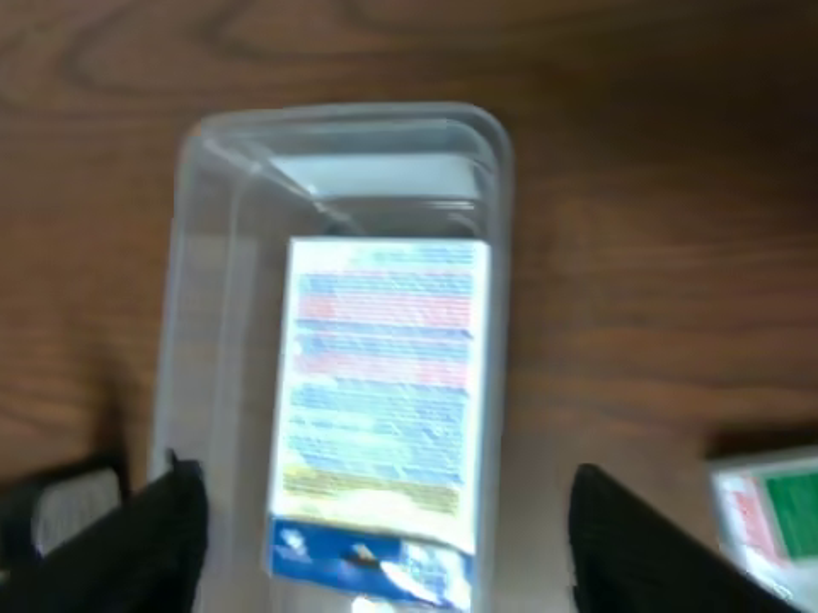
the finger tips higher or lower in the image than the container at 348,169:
lower
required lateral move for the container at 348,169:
left
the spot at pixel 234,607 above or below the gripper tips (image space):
below
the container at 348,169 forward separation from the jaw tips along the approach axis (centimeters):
17.8
